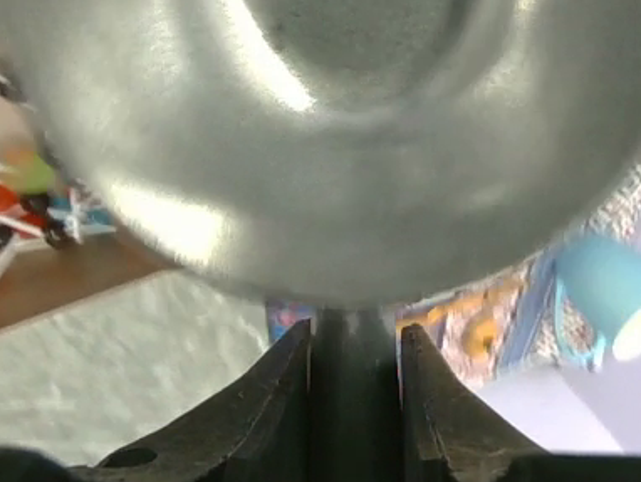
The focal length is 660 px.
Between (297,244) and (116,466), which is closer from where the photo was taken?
(116,466)

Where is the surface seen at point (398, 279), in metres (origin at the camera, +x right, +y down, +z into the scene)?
(0.012, 0.006, 0.101)

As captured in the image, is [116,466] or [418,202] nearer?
[116,466]

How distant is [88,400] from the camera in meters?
0.478

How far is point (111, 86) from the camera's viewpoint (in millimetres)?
96

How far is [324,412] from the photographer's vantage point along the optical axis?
119 millimetres

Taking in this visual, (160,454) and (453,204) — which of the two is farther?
(453,204)

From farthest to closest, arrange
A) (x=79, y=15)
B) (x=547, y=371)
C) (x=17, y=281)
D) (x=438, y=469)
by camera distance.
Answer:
(x=547, y=371)
(x=17, y=281)
(x=79, y=15)
(x=438, y=469)

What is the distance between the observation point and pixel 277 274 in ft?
0.330

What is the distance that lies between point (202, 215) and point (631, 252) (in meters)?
0.569

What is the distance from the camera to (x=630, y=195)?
59.5 cm

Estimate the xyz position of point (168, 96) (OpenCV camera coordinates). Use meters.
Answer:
(-0.023, -0.022, 0.103)

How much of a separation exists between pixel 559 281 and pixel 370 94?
1.809 feet

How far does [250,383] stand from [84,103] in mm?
48

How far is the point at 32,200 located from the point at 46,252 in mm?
34

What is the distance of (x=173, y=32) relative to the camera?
104 mm

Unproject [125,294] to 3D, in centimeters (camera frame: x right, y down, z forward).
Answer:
(-12.2, 3.4, 42.9)

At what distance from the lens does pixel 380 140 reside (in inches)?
4.46

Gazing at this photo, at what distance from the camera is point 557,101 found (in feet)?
0.321

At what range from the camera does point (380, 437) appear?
0.116 meters

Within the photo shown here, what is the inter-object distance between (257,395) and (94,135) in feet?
0.143

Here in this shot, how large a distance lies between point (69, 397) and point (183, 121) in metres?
0.414

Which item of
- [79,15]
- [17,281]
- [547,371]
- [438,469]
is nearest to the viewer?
[438,469]
